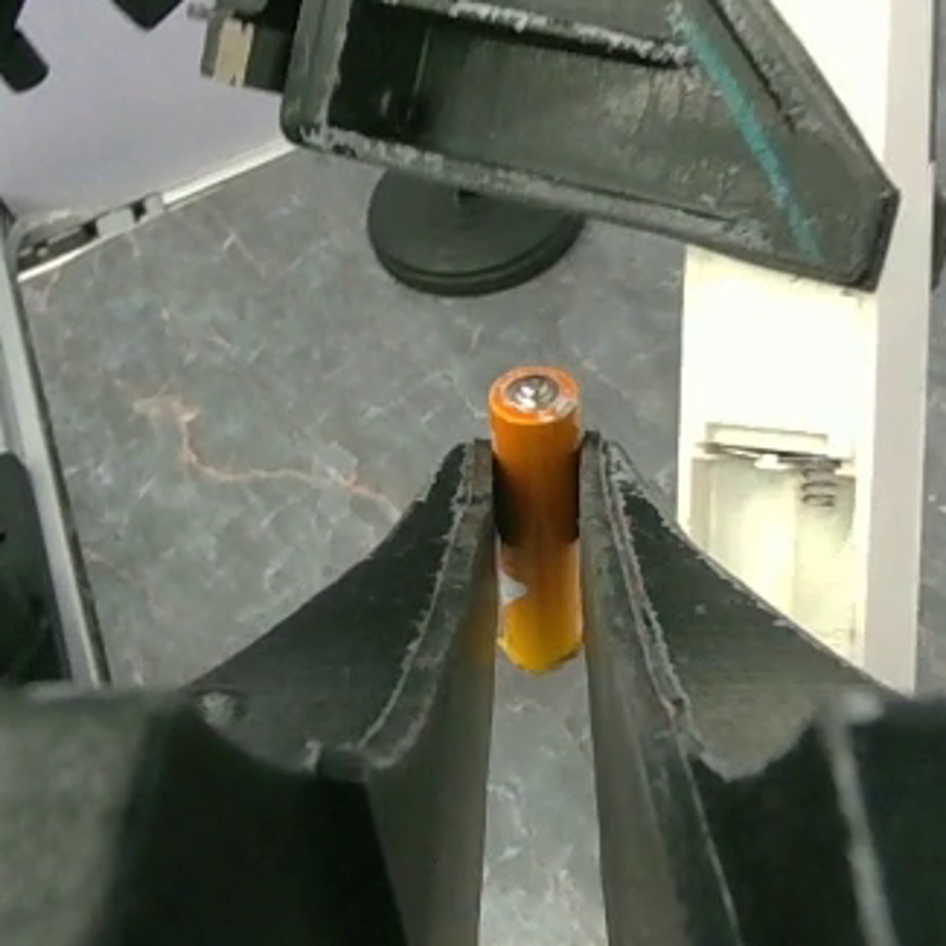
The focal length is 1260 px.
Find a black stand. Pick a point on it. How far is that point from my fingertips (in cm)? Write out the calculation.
Where the fingertips would meet: pixel (538, 469), depth: about 14.9 cm
Black stand: pixel (467, 245), depth: about 62.9 cm
Ahead = object depth - fingertip depth = 62.9 - 14.9 = 48.0 cm
Right of the fingertips: about -4.0 cm
Down from the fingertips: about -5.5 cm
Distance = sqrt(ahead^2 + right^2 + down^2) = sqrt(48.0^2 + (-4.0)^2 + (-5.5)^2) = 48.5 cm
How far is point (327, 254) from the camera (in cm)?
66.2
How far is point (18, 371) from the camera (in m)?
0.636
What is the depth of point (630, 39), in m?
0.172
